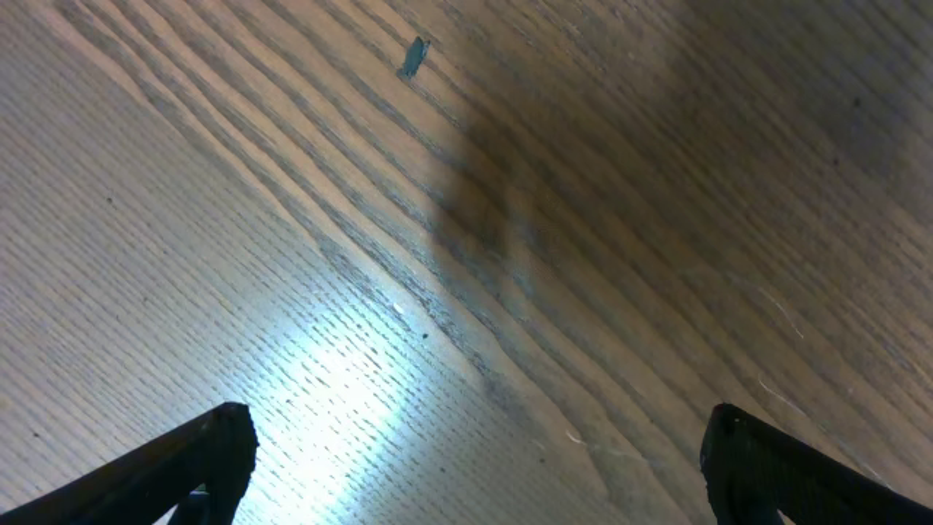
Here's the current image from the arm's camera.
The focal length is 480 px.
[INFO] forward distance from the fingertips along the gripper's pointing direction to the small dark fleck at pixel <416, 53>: 4 in
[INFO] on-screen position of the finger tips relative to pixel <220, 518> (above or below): above
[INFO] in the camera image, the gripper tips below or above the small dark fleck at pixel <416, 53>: below
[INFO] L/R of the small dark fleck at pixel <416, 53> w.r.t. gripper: left
